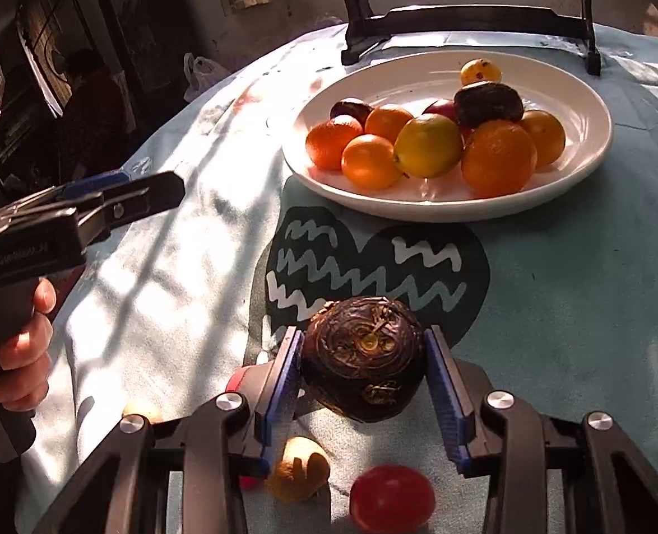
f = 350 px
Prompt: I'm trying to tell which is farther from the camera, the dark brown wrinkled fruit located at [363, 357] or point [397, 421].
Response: point [397, 421]

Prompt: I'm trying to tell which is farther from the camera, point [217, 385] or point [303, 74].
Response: point [303, 74]

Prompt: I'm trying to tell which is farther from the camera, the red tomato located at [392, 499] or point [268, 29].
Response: point [268, 29]

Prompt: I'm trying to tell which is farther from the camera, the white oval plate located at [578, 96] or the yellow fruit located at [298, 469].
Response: white oval plate

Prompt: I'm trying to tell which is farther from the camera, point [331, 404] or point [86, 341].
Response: point [86, 341]

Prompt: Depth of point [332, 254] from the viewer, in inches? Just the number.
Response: 8.2

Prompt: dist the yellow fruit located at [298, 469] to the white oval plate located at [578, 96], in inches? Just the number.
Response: 12.4

